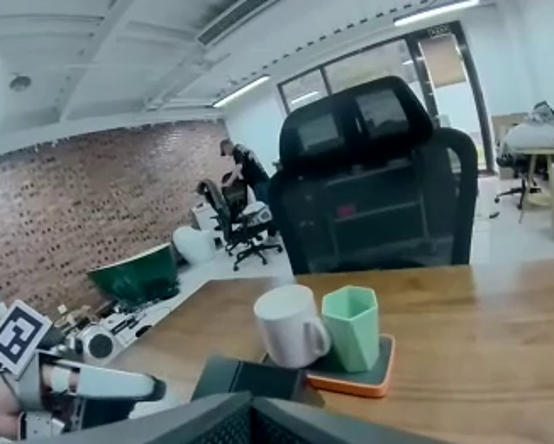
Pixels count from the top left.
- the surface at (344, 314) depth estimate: 309 millimeters
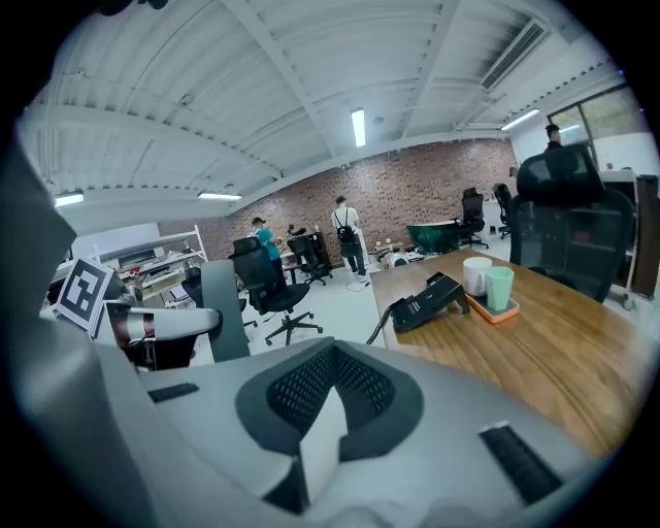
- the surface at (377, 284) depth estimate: 675 millimeters
